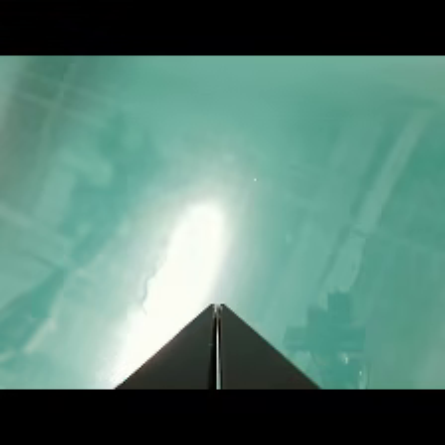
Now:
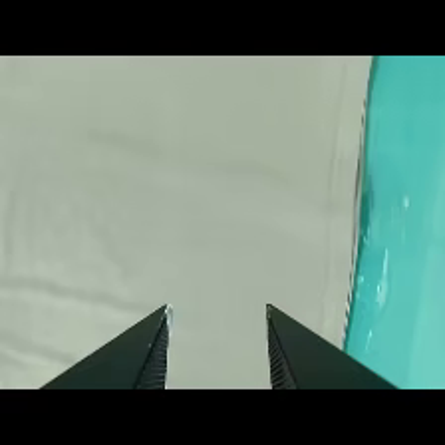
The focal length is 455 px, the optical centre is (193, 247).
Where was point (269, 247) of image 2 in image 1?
out of view
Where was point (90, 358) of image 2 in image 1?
on the gripper
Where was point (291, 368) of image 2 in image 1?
on the gripper
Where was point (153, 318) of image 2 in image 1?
on the gripper
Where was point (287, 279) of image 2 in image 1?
out of view
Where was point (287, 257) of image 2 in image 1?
out of view
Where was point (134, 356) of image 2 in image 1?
on the gripper
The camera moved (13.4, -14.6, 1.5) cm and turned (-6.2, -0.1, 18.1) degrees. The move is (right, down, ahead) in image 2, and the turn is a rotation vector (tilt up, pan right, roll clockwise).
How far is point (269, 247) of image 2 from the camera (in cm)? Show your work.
Same point in image 1: out of view, so can't triangulate
Depth ≈ 38.4 cm
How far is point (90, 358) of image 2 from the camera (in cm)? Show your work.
Same point in image 1: it moves with the camera, so can't triangulate
Depth ≈ 12.0 cm
